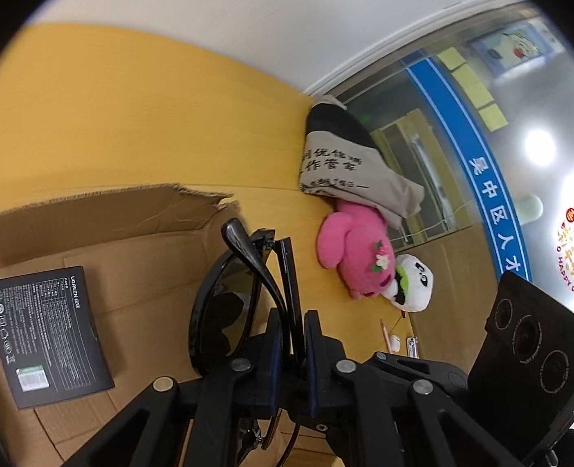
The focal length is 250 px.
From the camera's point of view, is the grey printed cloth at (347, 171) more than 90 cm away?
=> no
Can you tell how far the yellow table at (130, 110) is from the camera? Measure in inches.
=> 10.9 in
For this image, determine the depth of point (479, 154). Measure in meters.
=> 0.550 m
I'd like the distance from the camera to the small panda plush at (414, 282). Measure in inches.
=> 23.1 in
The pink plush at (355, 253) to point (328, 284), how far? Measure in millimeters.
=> 78 mm
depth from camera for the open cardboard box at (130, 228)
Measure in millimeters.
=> 214 mm
